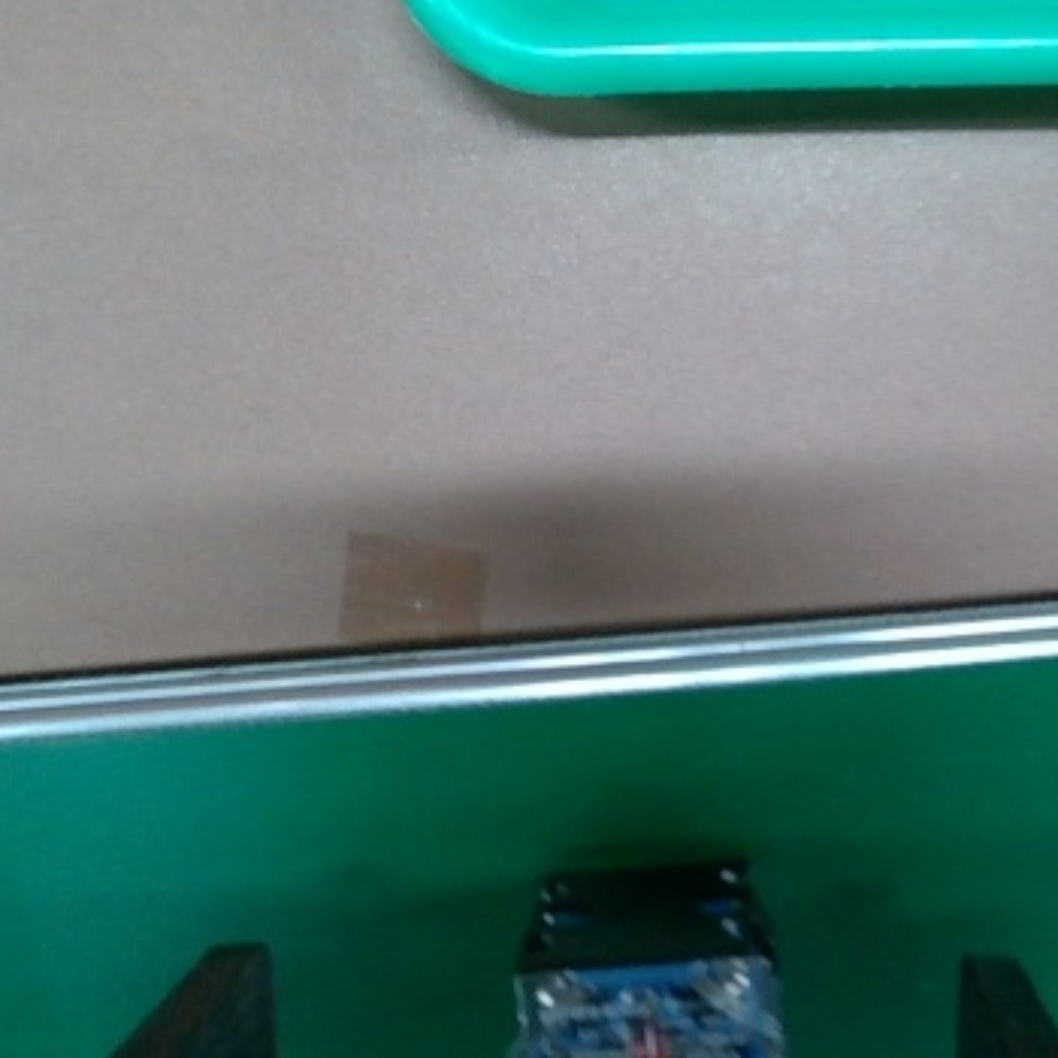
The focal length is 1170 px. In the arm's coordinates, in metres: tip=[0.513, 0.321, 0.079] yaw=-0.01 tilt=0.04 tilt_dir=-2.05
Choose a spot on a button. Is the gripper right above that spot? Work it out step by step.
Button: at (645, 1023)
Going straight down, the gripper lands at: (626, 983)
Offset right in the image ≈ 0.004 m
Offset up in the image ≈ 0.000 m
Image right, in the arm's axes = (cos(yaw), sin(yaw)) = (cos(-0.01), sin(-0.01)) = (1.000, -0.010)
Image up, in the arm's axes = (-sin(yaw), cos(yaw)) = (0.010, 1.000)
Move = offset right × image right + offset up × image up = 0.004 × (1.000, -0.010) + 0.000 × (0.010, 1.000) = (0.004, 0.000) m
Target = tip + move = (0.513, 0.321) + (0.004, 0.000) = (0.517, 0.321) m
Distance to move = √(0.004² + 0.000²) = 0.004 m
Lined up (within 0.02 m)? 0.004 < 0.02, so yes
